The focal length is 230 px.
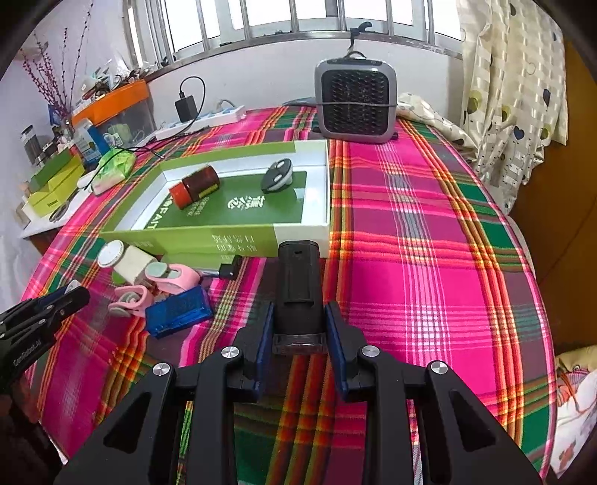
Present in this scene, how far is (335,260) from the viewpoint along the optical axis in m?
0.17

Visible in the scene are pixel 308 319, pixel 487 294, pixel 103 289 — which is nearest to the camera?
pixel 308 319

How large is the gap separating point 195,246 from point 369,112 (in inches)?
10.97

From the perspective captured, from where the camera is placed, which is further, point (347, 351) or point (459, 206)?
point (459, 206)

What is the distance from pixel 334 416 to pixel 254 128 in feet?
1.55

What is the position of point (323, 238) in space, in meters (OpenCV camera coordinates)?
(0.018, -0.009, 0.159)

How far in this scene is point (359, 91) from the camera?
24.9 cm

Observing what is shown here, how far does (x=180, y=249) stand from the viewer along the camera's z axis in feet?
0.60

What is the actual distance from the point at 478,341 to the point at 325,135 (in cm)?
32.7

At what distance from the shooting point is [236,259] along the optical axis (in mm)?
175

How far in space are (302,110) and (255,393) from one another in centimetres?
55.2

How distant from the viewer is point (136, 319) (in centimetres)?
15.4

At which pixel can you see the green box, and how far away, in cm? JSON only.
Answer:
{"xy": [299, 231], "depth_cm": 15.6}

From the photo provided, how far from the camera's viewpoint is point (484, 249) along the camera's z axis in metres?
0.16

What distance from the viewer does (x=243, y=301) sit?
6.27 inches

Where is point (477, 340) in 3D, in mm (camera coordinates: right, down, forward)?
(125, 62, 114)

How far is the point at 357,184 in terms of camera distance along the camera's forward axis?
238mm

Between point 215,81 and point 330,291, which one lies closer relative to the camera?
point 330,291
